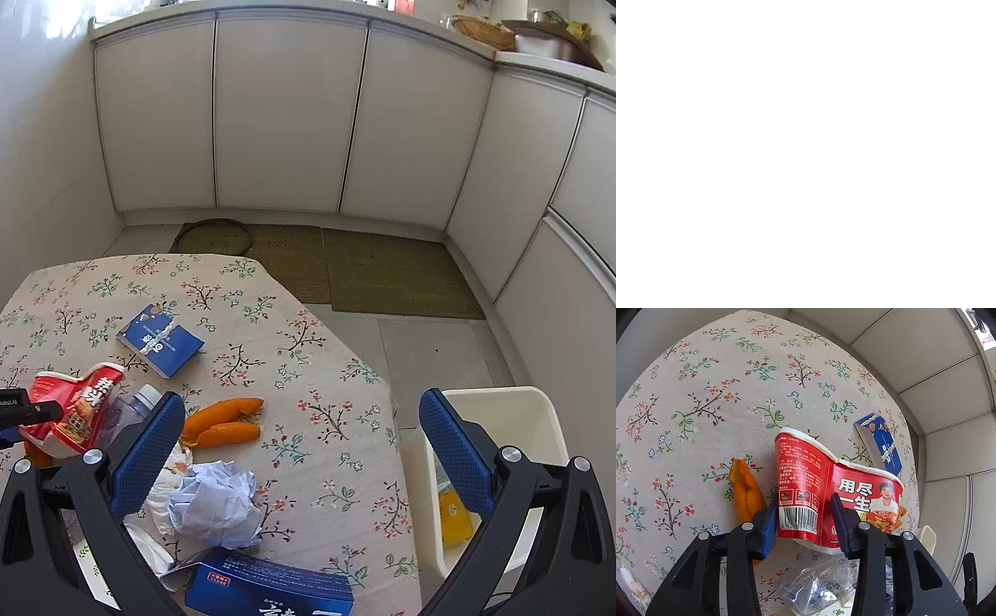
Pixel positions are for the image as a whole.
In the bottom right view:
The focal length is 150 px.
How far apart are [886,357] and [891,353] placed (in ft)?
0.13

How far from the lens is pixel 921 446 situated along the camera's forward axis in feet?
2.90

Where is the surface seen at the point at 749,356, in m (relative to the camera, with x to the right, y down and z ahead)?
(-0.074, -0.138, 0.149)

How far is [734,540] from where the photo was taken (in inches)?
2.47

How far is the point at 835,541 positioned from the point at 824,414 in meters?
0.14

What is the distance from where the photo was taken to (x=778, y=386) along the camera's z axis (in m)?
0.16

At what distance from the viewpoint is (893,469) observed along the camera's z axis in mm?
205

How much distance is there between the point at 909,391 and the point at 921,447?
449mm

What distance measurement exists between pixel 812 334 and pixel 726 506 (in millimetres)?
297

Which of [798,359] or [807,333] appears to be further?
[807,333]

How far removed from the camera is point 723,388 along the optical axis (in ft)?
0.43

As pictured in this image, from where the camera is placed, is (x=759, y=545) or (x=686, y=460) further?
(x=686, y=460)

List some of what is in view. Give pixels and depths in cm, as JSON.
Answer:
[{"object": "crushed red noodle cup", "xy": [807, 482], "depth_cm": 10.5}]

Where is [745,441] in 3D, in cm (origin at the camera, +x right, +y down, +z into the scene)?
(-6.0, -2.0, 13.9)

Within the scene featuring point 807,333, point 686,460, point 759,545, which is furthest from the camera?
point 807,333

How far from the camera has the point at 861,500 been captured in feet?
0.40

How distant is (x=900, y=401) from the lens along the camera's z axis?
2.518 ft

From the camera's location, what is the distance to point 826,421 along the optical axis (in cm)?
18.0
